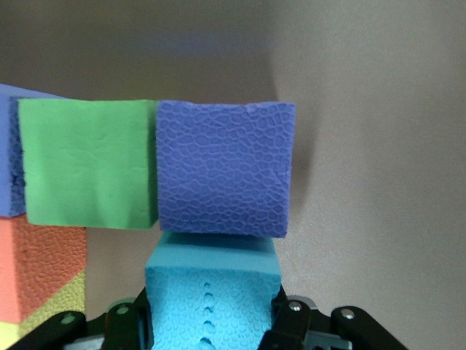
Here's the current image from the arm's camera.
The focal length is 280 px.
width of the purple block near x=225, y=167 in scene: 57 millimetres
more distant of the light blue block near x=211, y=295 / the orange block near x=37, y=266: the orange block
